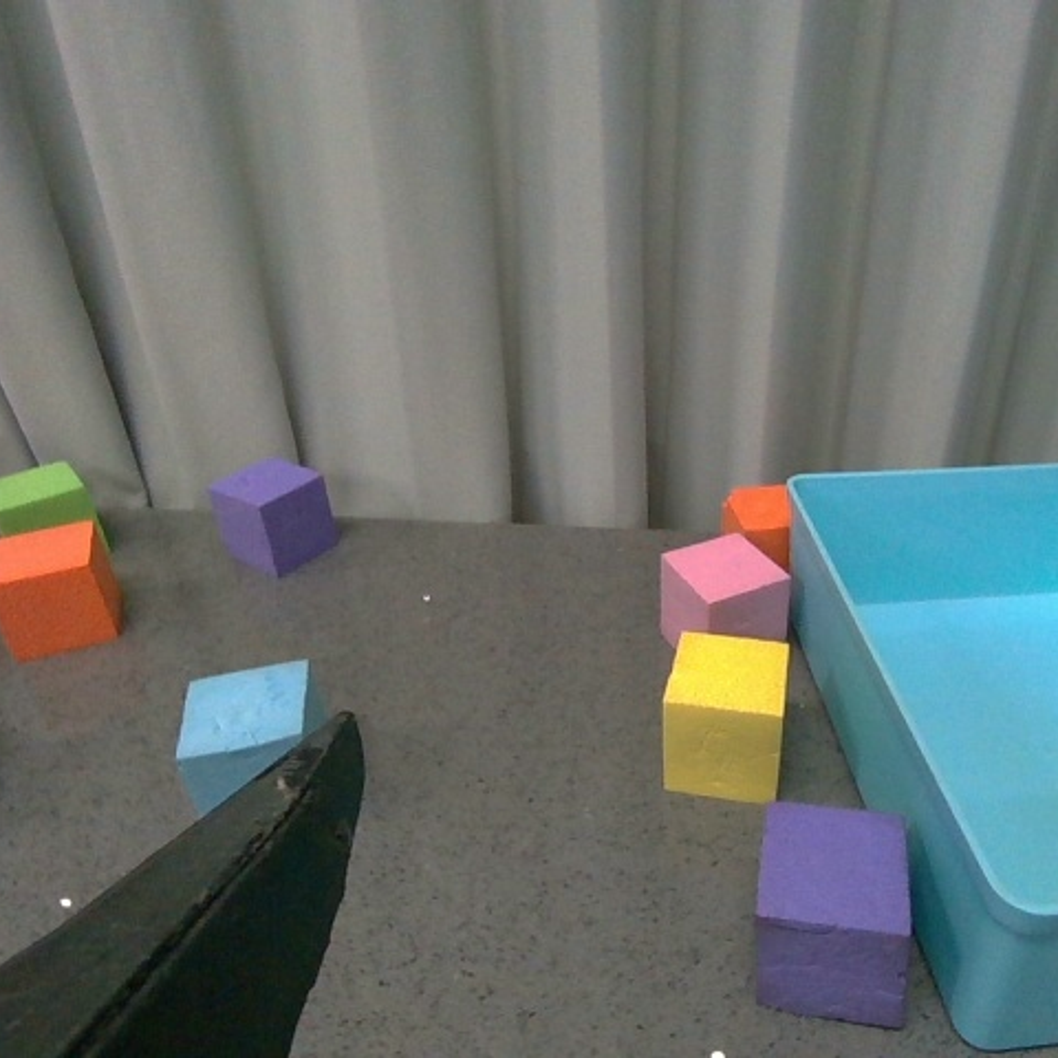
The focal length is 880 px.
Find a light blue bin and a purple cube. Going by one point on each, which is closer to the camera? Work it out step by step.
Light blue bin: at (979, 611), depth ≈ 59.4 cm
Purple cube: at (834, 880), depth ≈ 34.1 cm
Compare the depths: 34.1 < 59.4
Closer to the camera: purple cube
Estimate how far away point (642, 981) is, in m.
0.369
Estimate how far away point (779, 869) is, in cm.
34.6
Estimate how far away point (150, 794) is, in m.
0.462
